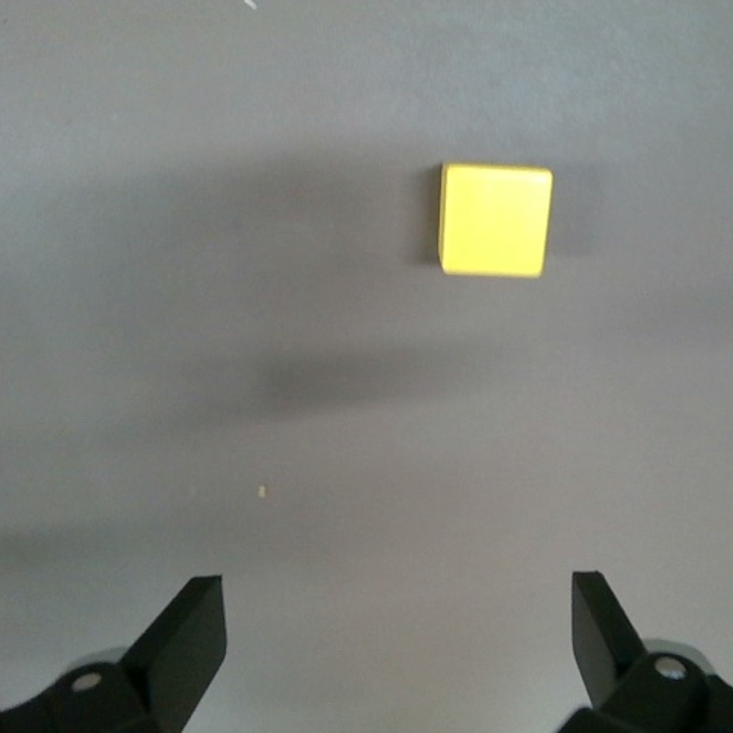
Operator: Please tell me if, in the camera image, the end effector must shift up or down to be aimed at the yellow block.
A: down B: up
Robot: B
Operator: How should I move, left or right, to get my gripper in line with the yellow block?
A: left B: right
Robot: B
Operator: Tell me how much farther the gripper must advance to line up with the yellow block.
A: 24.0 cm B: 6.7 cm C: 12.6 cm
Robot: C
